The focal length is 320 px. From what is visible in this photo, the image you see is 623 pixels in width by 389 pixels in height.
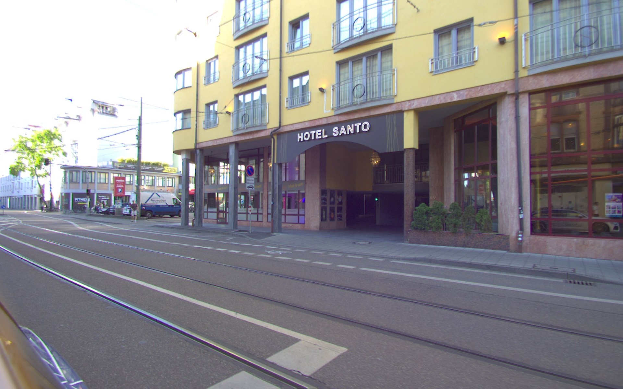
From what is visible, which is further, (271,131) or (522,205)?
(271,131)

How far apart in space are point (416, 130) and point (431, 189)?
6.89m

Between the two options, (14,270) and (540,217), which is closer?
(14,270)

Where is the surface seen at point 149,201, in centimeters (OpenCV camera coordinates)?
(-1529, 78, 3145)

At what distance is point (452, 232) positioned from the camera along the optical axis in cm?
1121

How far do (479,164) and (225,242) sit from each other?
10.8 m

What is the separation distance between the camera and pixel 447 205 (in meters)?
13.3

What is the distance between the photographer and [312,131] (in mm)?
15031

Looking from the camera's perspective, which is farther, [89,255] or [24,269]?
[89,255]

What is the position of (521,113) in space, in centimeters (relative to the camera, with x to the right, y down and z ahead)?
(664, -239, 999)

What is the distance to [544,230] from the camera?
9.73m

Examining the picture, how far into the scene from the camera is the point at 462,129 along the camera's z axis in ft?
48.9

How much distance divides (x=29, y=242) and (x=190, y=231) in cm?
805

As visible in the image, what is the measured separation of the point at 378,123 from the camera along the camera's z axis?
42.5 feet

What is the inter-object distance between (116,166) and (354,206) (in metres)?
39.4

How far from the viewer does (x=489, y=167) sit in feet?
44.8

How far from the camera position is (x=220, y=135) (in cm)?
1925

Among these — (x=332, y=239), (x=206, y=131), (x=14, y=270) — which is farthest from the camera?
(x=206, y=131)

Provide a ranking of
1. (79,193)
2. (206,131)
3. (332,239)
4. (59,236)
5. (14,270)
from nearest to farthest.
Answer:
1. (14,270)
2. (332,239)
3. (59,236)
4. (206,131)
5. (79,193)

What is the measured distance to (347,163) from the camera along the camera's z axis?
20.7 m

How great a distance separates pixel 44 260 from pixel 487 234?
519 inches

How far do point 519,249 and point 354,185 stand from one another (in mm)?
11982

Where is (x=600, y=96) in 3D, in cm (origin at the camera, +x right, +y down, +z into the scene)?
(813, -263, 897)
